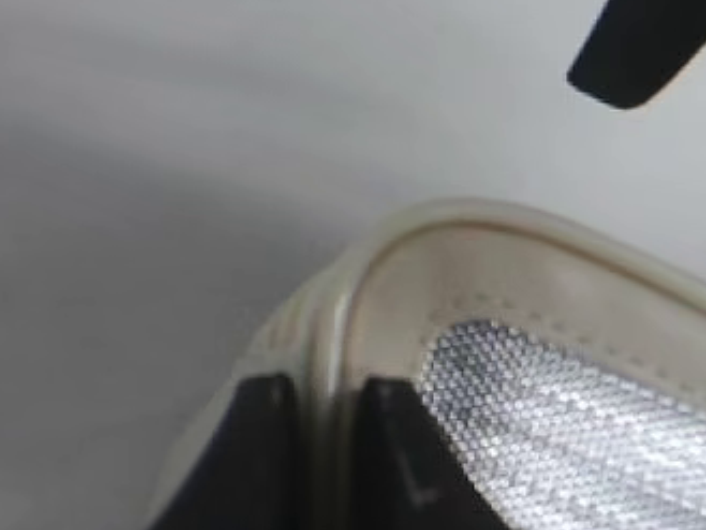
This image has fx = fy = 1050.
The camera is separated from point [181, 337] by 25 cm.
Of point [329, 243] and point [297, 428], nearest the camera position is point [297, 428].
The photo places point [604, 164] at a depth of 28 cm.
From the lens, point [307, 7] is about 28 cm away.
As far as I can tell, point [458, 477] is 10 cm from the camera.
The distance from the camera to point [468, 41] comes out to 28 cm.
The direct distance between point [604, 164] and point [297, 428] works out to 19 cm.
